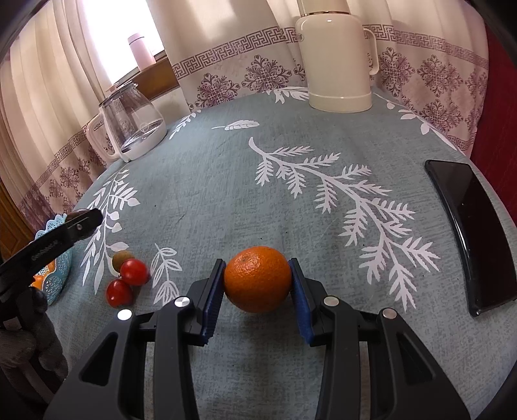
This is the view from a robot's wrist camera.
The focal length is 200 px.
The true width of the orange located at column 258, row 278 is 4 centimetres.
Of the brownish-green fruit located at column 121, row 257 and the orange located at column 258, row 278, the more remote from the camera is the brownish-green fruit.
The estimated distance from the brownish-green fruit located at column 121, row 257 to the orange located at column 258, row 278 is 16 centimetres.
